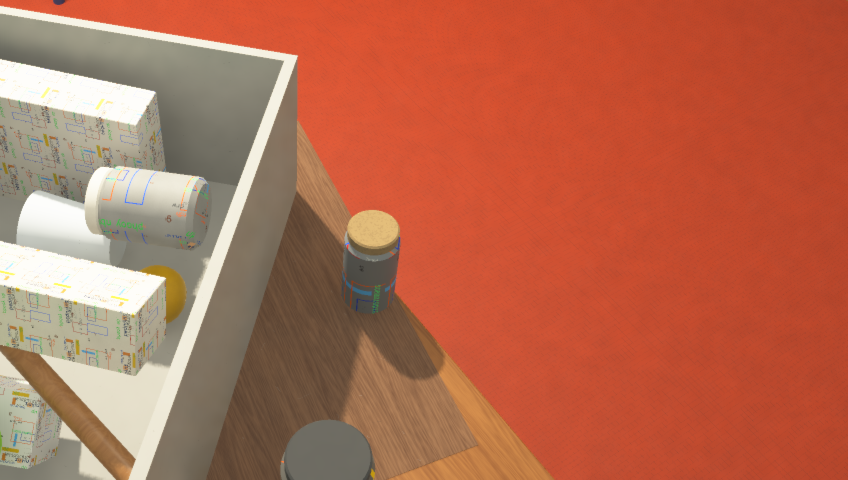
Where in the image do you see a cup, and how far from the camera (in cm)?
(64, 230), 112.1 cm

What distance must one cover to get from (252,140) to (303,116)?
44.33 inches

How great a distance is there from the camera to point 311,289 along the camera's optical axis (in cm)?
119.7

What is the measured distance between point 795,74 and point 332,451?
7.032 feet

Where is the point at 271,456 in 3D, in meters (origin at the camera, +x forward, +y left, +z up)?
(1.045, 0.159, -0.226)

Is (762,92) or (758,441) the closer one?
(758,441)

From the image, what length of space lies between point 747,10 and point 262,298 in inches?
82.85

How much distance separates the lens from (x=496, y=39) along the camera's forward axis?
261.4cm

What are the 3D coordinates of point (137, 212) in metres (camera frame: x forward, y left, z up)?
(1.061, 0.304, 0.029)

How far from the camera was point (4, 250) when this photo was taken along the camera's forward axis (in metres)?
0.935

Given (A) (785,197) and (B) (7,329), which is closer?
(B) (7,329)

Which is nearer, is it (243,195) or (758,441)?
(243,195)

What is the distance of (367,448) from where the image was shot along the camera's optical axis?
0.898 meters

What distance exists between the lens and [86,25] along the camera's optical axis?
113.7 centimetres

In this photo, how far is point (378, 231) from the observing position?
1.106m

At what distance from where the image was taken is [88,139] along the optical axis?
1.134 m

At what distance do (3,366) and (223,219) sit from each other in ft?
1.024

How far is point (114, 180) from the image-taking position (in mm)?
1070
